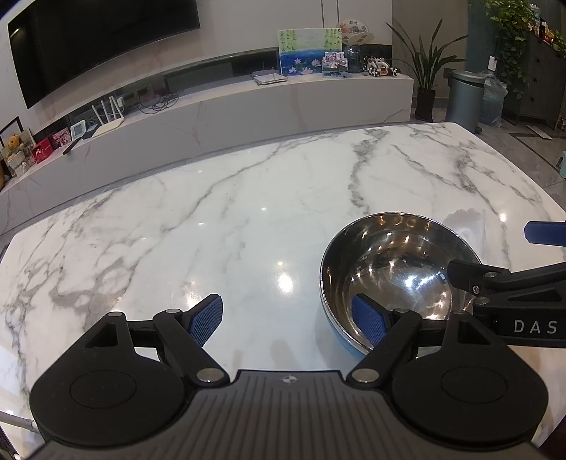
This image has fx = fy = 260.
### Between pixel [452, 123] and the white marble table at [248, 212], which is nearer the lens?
The white marble table at [248, 212].

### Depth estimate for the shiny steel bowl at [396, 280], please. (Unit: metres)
Roughly 0.189 m.

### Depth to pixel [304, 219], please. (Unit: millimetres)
Roughly 317 mm.

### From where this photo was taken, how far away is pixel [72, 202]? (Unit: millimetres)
Roughly 1217 mm.

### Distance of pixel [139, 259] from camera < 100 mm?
No.

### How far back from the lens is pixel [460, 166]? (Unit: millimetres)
Roughly 383 mm.

